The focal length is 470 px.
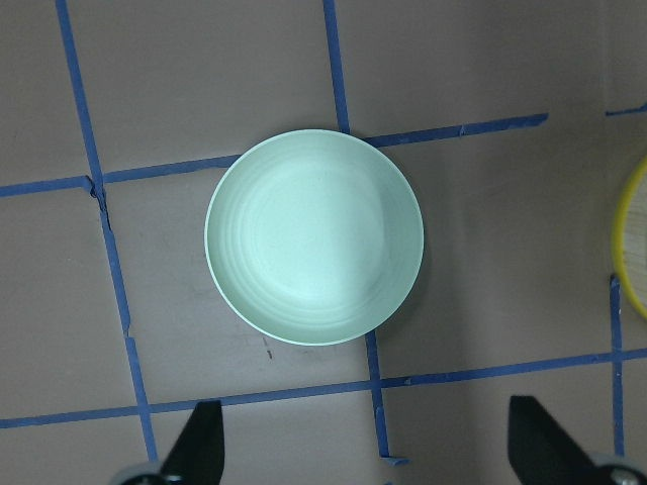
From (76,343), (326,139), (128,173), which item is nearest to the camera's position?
(326,139)

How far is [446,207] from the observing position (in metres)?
0.449

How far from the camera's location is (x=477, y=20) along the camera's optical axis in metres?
0.420

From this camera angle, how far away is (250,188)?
0.440m

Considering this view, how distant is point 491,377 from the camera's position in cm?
47.6

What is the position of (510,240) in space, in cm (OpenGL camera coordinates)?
(17.7, 0.3, -45.3)

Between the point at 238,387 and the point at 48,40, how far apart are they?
0.378 m

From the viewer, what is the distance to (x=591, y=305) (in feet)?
1.515

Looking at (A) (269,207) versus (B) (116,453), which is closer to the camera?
(A) (269,207)

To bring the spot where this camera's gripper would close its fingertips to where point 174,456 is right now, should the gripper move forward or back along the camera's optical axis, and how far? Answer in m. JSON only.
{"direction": "back", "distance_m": 0.045}

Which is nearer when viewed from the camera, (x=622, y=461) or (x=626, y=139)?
(x=626, y=139)

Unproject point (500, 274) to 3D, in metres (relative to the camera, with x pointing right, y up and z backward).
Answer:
(0.171, -0.029, -0.458)

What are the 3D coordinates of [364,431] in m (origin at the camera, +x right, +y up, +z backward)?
(0.040, -0.196, -0.488)

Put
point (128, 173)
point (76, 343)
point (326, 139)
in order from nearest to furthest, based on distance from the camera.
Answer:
point (326, 139) → point (128, 173) → point (76, 343)

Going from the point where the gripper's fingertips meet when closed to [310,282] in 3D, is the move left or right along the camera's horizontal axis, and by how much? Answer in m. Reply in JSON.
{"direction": "left", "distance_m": 0.027}

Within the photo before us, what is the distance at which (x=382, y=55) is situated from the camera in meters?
0.427

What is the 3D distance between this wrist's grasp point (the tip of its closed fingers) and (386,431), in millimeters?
359

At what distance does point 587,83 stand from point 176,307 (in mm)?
445

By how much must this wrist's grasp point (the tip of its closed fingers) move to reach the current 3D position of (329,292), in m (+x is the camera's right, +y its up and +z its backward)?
(-0.010, 0.010, -0.300)

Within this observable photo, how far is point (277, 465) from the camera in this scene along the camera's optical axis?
1.630 ft

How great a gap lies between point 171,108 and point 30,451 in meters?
0.393

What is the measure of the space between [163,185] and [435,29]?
0.953ft

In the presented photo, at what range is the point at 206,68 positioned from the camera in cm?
43.2

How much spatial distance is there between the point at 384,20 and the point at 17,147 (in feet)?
1.197

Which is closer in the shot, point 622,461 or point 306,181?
point 306,181

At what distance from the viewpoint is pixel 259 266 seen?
1.493ft

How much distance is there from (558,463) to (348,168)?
345mm
